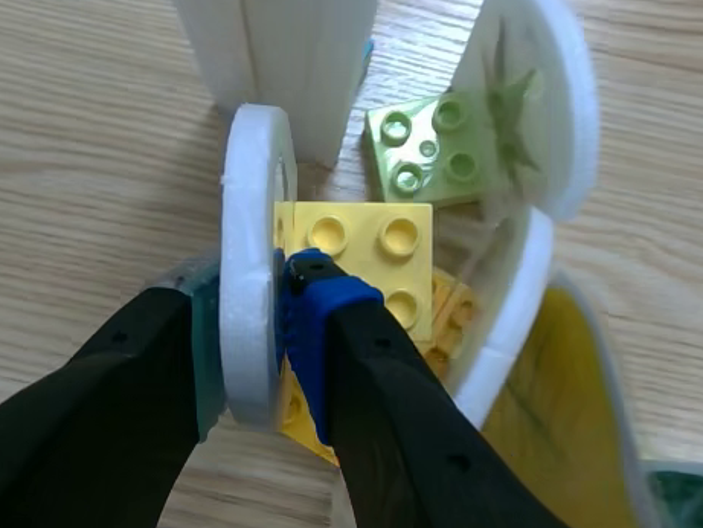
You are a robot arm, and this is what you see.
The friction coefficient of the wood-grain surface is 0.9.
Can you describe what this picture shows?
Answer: A gripper with black fingers holds a white-edged object above a wood-grain surface, with yellow and green toy bricks and other white-edged pieces around it.
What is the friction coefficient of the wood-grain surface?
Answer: The wood-grain surface has a friction coefficient of 0.9.
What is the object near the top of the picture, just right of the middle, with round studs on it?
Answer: It is a light green toy building brick.
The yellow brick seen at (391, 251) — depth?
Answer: about 15.2 cm
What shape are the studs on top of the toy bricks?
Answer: Round, like short cylinders
